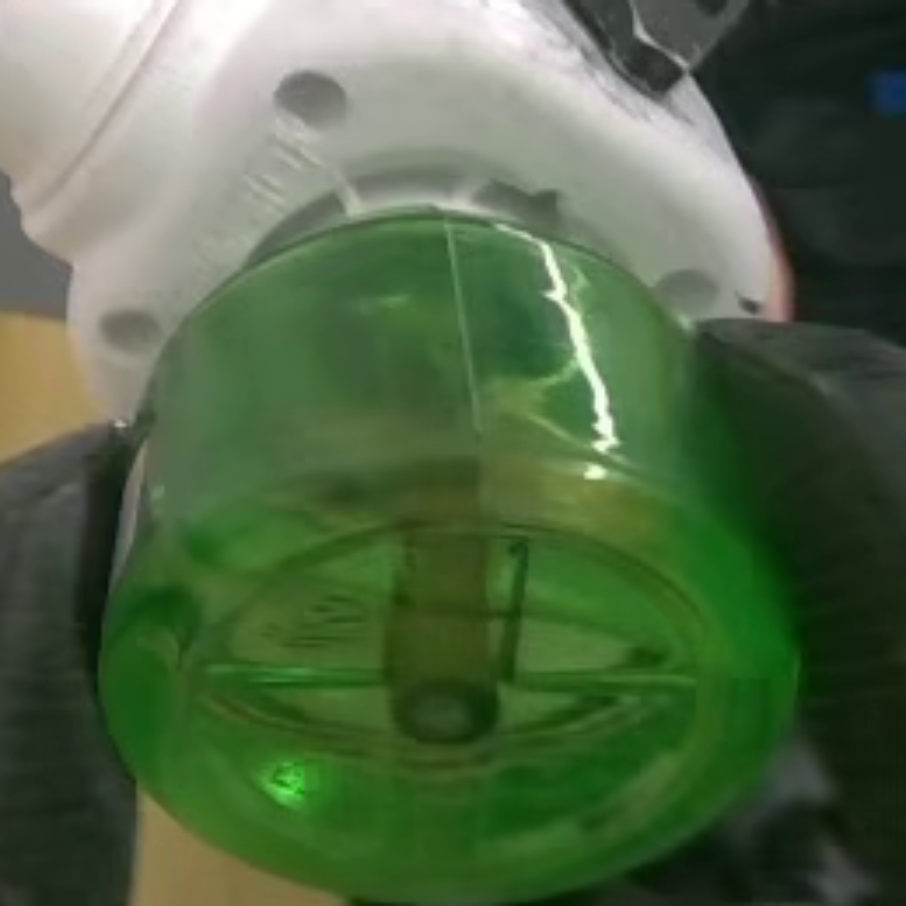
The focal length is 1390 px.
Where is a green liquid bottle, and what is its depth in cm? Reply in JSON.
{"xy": [449, 641], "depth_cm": 8.6}
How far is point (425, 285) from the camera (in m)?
0.10
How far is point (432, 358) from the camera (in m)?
0.09
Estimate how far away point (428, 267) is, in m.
0.10
